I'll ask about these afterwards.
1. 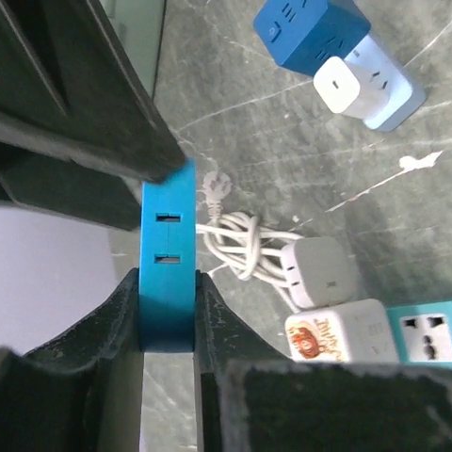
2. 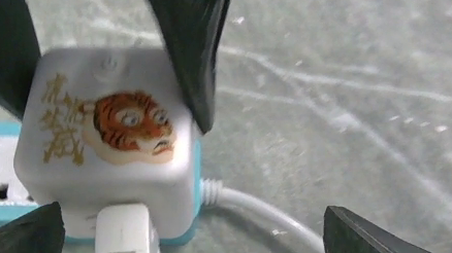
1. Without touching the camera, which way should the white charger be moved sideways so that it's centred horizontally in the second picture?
right
